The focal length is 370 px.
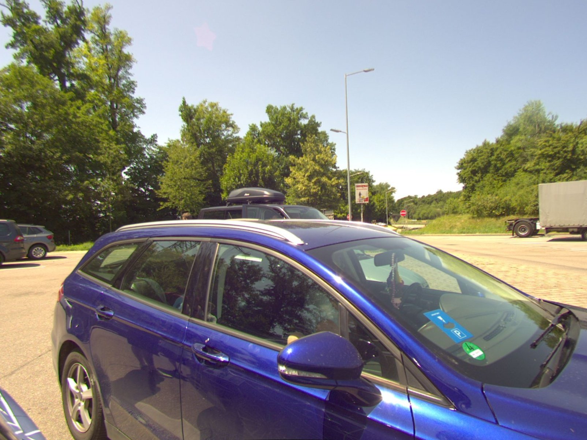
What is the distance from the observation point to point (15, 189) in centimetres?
2471

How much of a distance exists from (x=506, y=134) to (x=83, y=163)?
4979cm

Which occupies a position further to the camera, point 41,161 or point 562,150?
point 562,150

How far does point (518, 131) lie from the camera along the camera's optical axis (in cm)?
4821

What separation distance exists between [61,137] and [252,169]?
1540 cm

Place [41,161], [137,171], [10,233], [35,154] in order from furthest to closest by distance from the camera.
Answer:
[137,171]
[41,161]
[35,154]
[10,233]

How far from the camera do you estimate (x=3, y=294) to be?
8021 mm

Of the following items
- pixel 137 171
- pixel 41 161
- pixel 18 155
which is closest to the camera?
pixel 18 155

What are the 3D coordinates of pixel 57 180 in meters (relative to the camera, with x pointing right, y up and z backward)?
(-16.75, 2.74, -26.02)

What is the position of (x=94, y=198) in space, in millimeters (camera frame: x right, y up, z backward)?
(-15421, 1621, -28361)

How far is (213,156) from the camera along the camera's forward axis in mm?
46564

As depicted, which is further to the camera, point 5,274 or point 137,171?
point 137,171

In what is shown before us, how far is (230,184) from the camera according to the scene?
3492 cm

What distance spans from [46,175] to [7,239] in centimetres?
1978

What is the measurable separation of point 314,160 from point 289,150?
1869 inches

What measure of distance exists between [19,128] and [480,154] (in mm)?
48342

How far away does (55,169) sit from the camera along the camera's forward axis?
89.9ft

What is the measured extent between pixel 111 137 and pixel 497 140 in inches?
1839

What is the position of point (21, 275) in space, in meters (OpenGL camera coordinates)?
(-8.11, -1.62, -10.93)

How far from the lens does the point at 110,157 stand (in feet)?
84.7

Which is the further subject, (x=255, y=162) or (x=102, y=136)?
(x=255, y=162)

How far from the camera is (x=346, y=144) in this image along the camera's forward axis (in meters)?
27.2

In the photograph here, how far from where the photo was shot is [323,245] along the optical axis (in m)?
2.53
